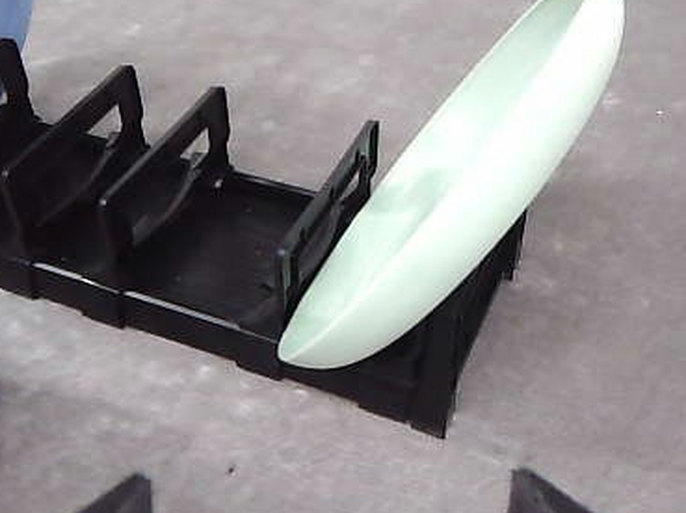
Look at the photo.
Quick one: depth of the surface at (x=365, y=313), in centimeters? around 27.2cm
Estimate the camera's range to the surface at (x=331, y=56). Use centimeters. around 59.3cm
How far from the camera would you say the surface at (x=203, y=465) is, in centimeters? around 35.5cm
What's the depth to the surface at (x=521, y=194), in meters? around 0.261m
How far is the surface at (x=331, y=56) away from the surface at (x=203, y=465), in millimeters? around 334mm
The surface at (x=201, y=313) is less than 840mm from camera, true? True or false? true
